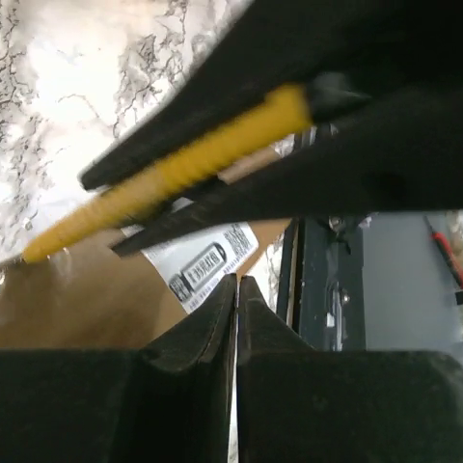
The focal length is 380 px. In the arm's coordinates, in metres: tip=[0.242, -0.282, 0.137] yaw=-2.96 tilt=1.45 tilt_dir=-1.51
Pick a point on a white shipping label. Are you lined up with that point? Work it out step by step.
White shipping label: pixel (192, 262)
Going straight down, the gripper lands at: (179, 307)
Gap right in the image ≈ 0.007 m
Gap up in the image ≈ 0.027 m
Image right, in the arm's axes = (cos(yaw), sin(yaw)) = (cos(-2.96), sin(-2.96)) = (-0.984, -0.181)
Image up, in the arm's axes = (-sin(yaw), cos(yaw)) = (0.181, -0.984)
Move = gap right × image right + gap up × image up = 0.007 × (-0.984, -0.181) + 0.027 × (0.181, -0.984) = (-0.002, -0.028) m
New position = tip + move = (0.242, -0.282) + (-0.002, -0.028) = (0.240, -0.310) m
Distance to move = √((-0.002)² + (-0.028)²) = 0.028 m
Lined up (within 0.02 m)? 0.028 ≥ 0.02, so no
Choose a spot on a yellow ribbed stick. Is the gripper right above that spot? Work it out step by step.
Yellow ribbed stick: pixel (283, 115)
Going straight down, the gripper lands at: (179, 307)
Gap right in the image ≈ -0.052 m, ignoring height (the point only appears right of the landing spot because of the viewpoint)
Gap up in the image ≈ 0.000 m
Image right, in the arm's axes = (cos(yaw), sin(yaw)) = (cos(-2.96), sin(-2.96)) = (-0.984, -0.181)
Image up, in the arm's axes = (-sin(yaw), cos(yaw)) = (0.181, -0.984)
Move = gap right × image right + gap up × image up = -0.052 × (-0.984, -0.181) + 0.000 × (0.181, -0.984) = (0.051, 0.009) m
New position = tip + move = (0.242, -0.282) + (0.051, 0.009) = (0.293, -0.273) m
Distance to move = √(0.051² + 0.009²) = 0.052 m
Lined up (within 0.02 m)? 0.052 ≥ 0.02, so no
